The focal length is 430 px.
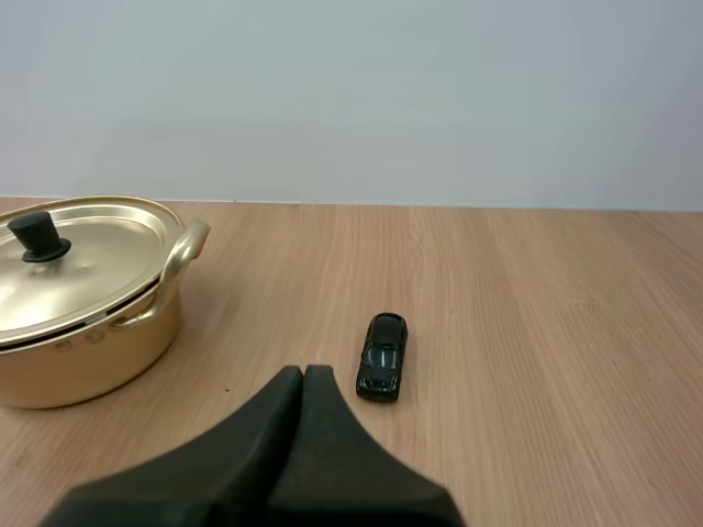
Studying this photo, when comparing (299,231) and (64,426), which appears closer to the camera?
(64,426)

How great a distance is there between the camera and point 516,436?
0.800ft

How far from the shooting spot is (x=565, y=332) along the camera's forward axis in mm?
314

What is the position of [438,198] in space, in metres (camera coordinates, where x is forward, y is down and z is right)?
(0.481, -0.079, 0.095)

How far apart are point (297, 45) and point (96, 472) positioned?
14.76 inches

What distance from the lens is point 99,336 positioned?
0.777ft

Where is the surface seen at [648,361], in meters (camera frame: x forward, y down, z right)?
(0.289, 0.064, 0.202)

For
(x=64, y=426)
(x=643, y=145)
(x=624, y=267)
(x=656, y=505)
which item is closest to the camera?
(x=656, y=505)

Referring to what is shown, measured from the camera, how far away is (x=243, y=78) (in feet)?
1.382

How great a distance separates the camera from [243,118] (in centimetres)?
44.5

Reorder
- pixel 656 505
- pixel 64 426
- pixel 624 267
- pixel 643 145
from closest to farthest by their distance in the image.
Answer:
pixel 656 505, pixel 64 426, pixel 624 267, pixel 643 145

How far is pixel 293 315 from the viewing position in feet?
1.096

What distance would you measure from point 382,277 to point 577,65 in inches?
10.64

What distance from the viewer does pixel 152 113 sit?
1.471ft

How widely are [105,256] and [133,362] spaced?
0.071 metres

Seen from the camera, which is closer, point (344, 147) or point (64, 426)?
point (64, 426)

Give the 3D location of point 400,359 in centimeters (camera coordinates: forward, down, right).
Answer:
(27.2, 5.9, 2.9)

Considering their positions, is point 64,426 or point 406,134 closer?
point 64,426

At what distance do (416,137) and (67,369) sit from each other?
0.362 m

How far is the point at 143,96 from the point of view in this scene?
0.438 meters

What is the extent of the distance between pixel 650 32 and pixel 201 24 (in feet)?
1.336

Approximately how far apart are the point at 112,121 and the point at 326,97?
0.236 m

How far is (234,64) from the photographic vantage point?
41.3 cm
